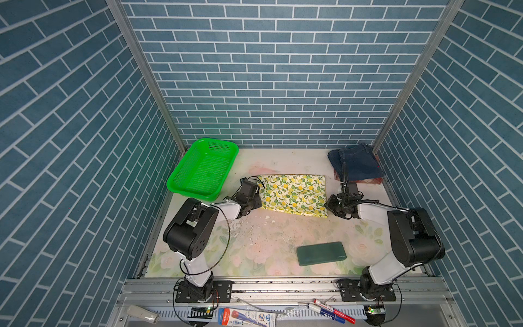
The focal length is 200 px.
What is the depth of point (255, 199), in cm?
89.9
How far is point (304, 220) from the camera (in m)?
0.944
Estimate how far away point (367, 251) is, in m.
0.858
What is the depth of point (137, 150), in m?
0.845
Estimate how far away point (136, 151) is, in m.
0.836
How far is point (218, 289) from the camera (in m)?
0.749
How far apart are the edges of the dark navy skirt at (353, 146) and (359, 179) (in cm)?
20.5
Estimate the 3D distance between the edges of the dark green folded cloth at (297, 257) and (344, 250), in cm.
20.3
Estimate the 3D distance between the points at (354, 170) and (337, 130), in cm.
27.1
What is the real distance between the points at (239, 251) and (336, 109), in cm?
85.0
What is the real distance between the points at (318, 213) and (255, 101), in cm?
63.8
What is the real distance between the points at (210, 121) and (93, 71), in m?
0.546
